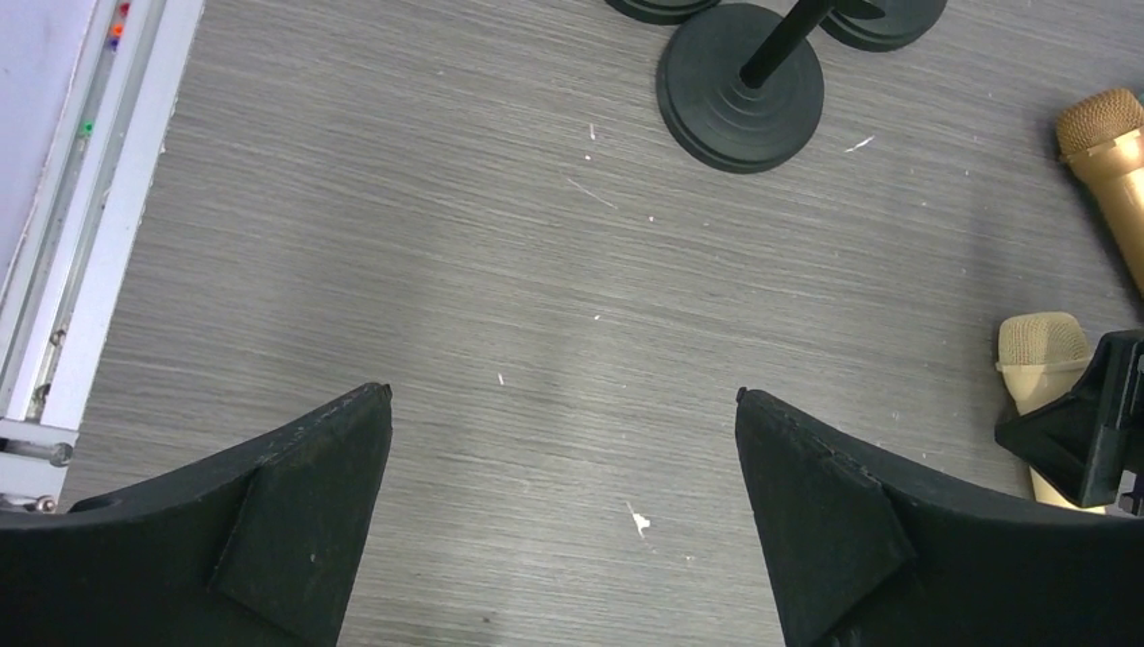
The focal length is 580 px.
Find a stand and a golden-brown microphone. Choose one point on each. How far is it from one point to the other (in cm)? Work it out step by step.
Stand: pixel (741, 90), depth ≈ 36.7 cm
Golden-brown microphone: pixel (1102, 121), depth ≈ 37.7 cm
Difference across the image ≈ 24.0 cm
Depth difference = 37.7 - 36.7 = 1.0 cm
Total distance = √(difference across the image² + depth difference²) = √(24.0² + 1.0²) = 24.0 cm
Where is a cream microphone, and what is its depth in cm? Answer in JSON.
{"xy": [1042, 343], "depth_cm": 37.6}
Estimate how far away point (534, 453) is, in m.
0.349
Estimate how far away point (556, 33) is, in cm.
37.1
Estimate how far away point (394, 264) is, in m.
0.347
